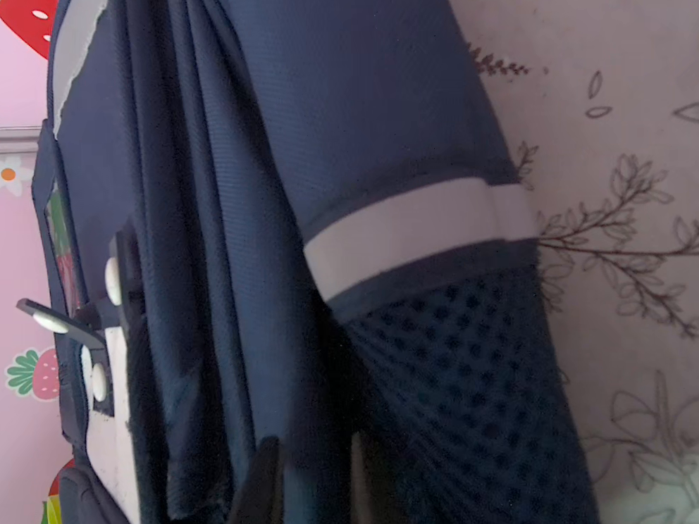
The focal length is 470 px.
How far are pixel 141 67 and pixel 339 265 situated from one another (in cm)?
8.4

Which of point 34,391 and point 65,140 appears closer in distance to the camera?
point 65,140

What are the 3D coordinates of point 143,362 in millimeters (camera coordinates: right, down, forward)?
(-55, 24, 127)

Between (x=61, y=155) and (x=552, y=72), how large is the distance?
208 millimetres

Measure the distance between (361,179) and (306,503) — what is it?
50 millimetres

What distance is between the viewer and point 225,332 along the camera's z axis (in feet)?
0.379

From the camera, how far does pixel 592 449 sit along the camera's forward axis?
0.121m

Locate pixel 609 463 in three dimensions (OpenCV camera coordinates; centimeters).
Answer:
(5.8, 4.2, 11.8)

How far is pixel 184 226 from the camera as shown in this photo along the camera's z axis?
12.4 cm

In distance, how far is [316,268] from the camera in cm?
8.9

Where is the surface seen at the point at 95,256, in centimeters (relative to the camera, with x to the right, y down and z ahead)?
(-10.2, -0.2, 18.5)

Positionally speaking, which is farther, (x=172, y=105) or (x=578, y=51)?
(x=172, y=105)

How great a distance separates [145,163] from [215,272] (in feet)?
0.114

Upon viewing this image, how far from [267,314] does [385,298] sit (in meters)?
0.034

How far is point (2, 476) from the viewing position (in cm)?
63.4

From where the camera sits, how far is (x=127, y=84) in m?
0.123

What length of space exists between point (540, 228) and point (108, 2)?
132mm

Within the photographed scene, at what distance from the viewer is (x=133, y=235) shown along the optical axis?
0.137m

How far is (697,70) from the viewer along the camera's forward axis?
89mm

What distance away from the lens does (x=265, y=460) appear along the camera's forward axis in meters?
0.086

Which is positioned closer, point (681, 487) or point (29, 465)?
point (681, 487)

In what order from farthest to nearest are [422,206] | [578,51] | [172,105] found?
[172,105], [578,51], [422,206]

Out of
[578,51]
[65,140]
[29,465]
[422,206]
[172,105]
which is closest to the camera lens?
[422,206]
